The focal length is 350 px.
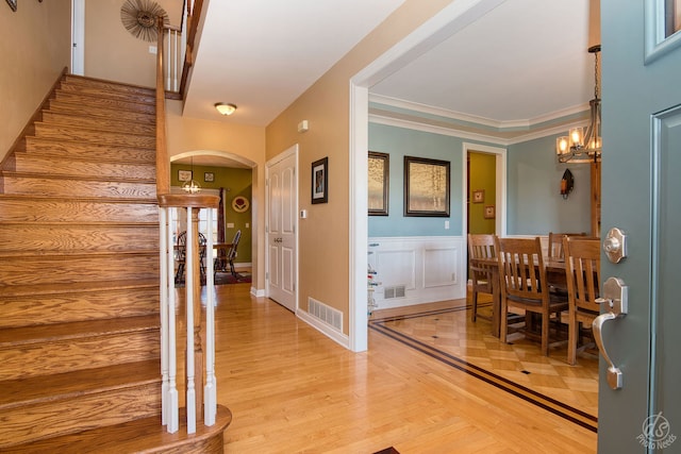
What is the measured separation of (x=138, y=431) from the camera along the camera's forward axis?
1547 mm

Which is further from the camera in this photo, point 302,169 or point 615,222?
point 302,169

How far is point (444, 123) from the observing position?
4.75 meters

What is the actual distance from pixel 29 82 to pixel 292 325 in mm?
3226

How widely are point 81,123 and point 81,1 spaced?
2.80 meters

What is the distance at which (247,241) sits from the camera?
948 cm

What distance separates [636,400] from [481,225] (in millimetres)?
6265

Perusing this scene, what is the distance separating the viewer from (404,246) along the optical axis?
470 cm

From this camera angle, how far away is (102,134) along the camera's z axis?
3.39 meters

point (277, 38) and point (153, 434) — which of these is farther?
point (277, 38)

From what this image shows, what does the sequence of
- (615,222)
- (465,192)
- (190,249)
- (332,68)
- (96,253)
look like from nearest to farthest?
1. (615,222)
2. (190,249)
3. (96,253)
4. (332,68)
5. (465,192)

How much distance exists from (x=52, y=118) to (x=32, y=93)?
0.25 m

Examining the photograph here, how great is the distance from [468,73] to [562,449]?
10.5 ft

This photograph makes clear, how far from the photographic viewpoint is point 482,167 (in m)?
6.57

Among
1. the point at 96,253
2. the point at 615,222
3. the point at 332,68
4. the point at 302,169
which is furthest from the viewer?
the point at 302,169

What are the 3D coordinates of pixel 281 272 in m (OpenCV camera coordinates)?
(-0.78, 0.60, 4.65)

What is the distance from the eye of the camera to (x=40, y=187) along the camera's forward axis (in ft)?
8.57

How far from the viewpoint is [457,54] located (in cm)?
313

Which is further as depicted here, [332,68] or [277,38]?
[332,68]

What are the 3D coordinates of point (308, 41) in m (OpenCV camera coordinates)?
(-0.27, -1.51, 2.88)

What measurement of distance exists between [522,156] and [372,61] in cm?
366

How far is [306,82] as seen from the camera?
3.67 m

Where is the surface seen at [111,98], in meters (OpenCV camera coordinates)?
(-2.62, -1.47, 4.02)
